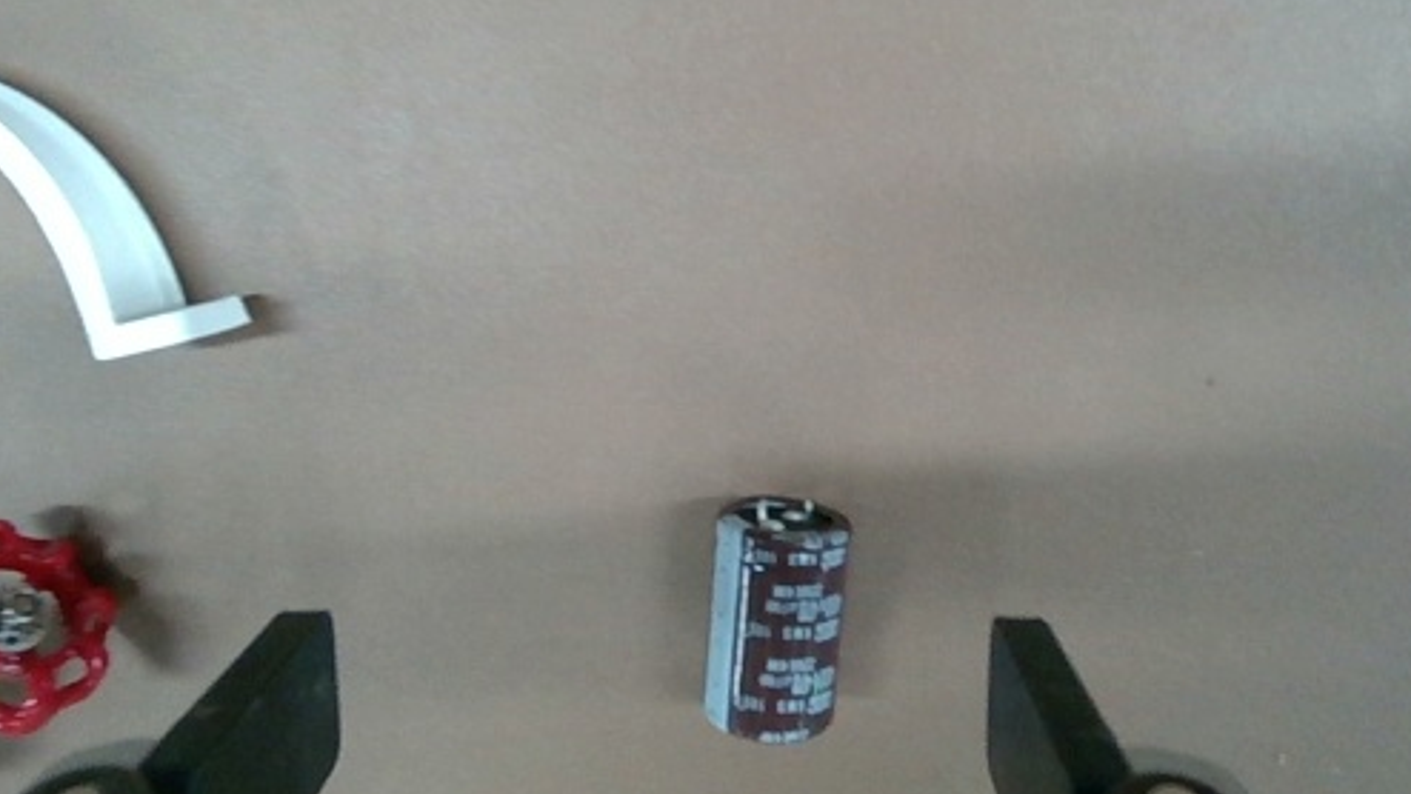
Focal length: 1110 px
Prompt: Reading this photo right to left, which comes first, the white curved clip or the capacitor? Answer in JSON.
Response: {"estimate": "the capacitor"}

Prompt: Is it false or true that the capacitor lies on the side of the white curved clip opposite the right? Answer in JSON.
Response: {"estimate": "false"}

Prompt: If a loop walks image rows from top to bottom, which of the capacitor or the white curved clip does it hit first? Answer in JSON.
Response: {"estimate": "the white curved clip"}

